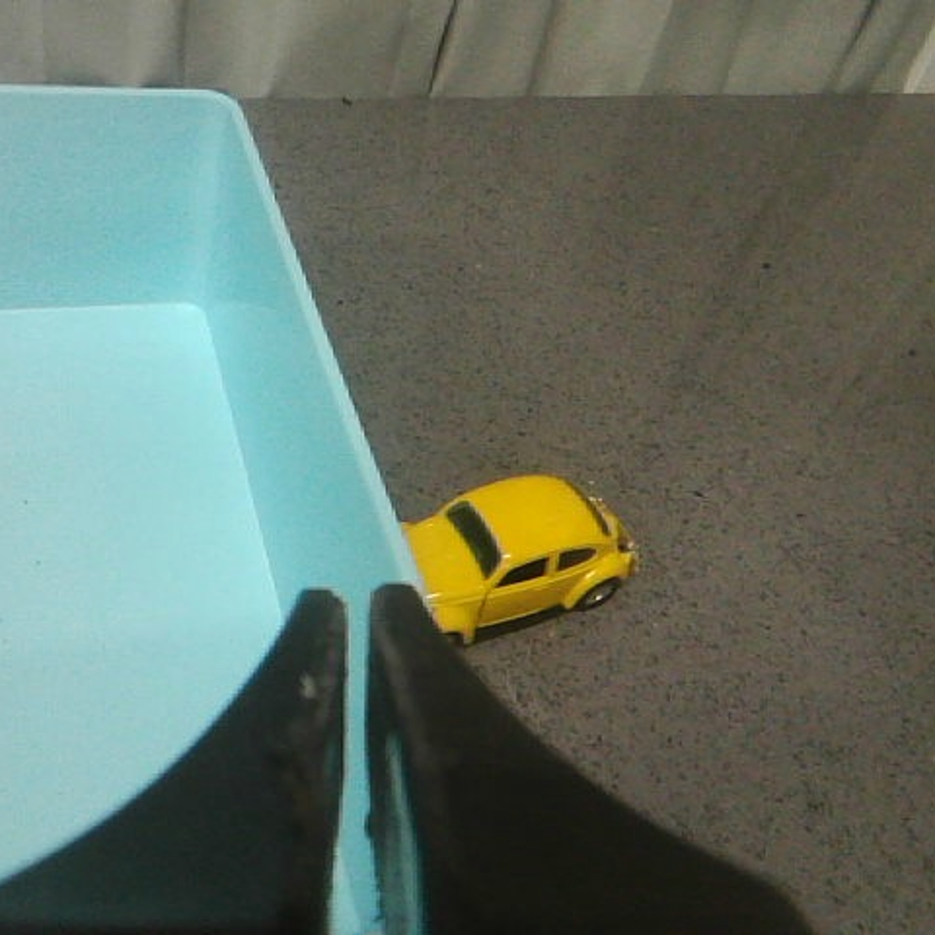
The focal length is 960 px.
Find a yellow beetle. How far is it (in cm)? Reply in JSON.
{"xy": [521, 546], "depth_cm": 32.2}
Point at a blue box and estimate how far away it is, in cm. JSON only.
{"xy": [49, 448], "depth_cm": 36.6}
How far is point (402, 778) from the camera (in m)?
0.075
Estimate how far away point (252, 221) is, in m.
0.347
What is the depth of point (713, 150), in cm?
65.6
